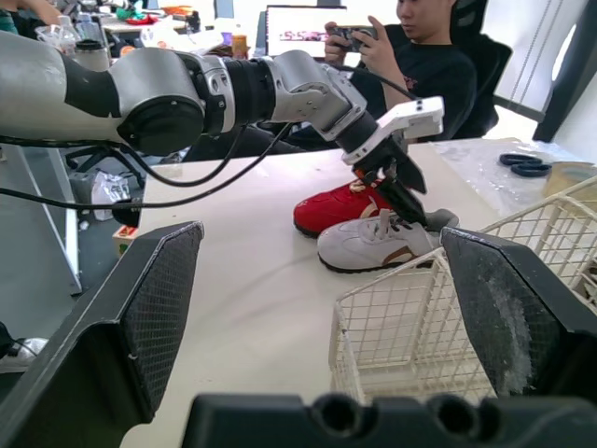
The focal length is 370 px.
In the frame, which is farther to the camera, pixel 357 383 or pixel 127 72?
pixel 127 72

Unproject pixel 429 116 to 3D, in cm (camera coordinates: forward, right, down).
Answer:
(35.3, 12.8, -10.5)

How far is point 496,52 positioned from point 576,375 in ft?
3.887

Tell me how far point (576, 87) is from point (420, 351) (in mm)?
899

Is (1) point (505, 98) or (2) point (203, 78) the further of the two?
(1) point (505, 98)

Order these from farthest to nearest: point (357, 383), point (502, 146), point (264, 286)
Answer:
point (502, 146), point (264, 286), point (357, 383)

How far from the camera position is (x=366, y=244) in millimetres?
401

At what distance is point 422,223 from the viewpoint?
397 millimetres

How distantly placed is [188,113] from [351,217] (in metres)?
0.240

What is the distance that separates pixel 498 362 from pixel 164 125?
10.86 inches

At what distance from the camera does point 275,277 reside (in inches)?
16.17

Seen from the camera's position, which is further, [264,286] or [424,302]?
[264,286]

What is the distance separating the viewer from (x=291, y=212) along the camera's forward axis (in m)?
0.519

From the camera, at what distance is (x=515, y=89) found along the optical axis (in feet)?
3.298

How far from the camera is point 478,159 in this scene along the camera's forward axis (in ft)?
2.188

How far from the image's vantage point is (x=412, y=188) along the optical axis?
41.8 cm

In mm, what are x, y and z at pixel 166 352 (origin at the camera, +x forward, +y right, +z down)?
(75, -27, 26)

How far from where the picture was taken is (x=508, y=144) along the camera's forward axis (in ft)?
2.369

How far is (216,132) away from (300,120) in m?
0.090

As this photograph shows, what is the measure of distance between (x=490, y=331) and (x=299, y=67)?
1.046 ft

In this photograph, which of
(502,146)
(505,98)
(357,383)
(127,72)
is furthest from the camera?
(505,98)

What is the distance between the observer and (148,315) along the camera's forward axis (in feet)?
0.220

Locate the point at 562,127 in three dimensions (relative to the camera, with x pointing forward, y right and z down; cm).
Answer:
(91.3, 66.9, -24.5)
